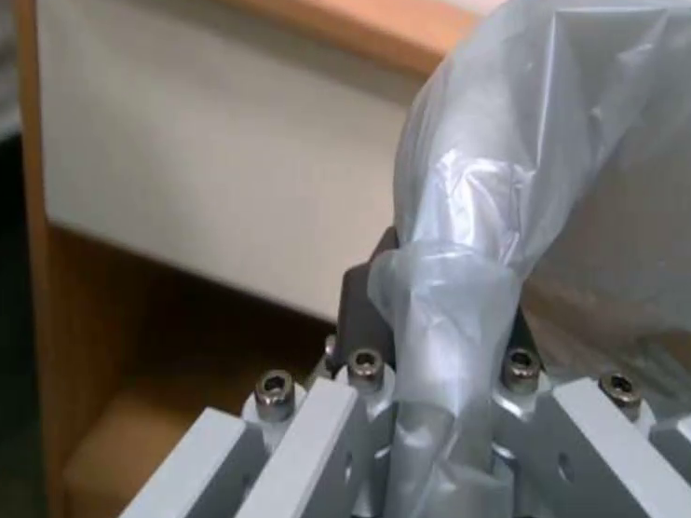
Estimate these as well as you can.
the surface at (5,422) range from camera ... 54.4 cm
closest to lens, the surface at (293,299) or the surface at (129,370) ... the surface at (293,299)
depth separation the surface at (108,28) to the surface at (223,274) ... 5.2 cm
